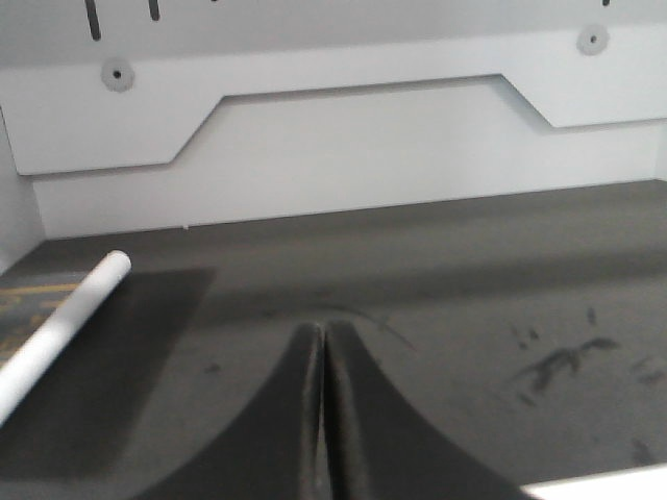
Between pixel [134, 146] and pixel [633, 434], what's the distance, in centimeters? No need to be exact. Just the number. 83
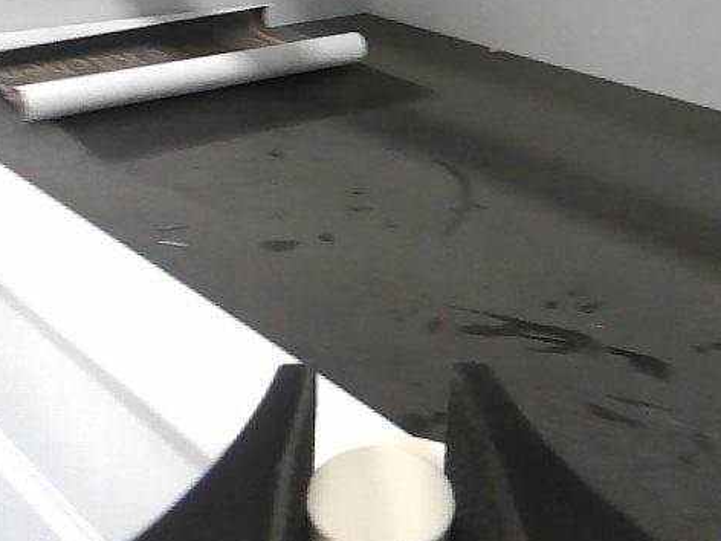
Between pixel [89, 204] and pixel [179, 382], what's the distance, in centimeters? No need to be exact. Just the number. 23
